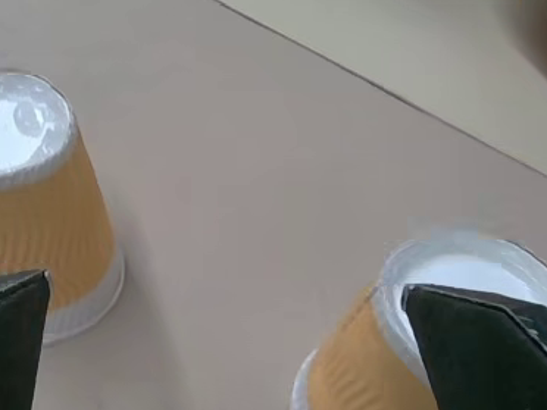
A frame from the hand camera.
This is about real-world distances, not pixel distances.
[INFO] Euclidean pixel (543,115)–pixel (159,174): 0.219 metres
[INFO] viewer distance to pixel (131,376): 0.215 metres
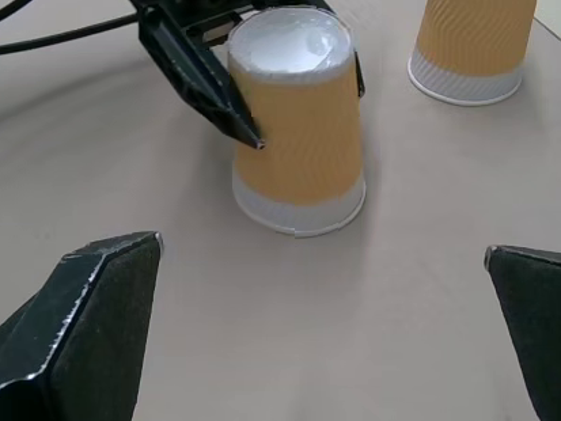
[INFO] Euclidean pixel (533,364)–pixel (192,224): 0.195 metres
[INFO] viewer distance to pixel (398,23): 0.383 metres
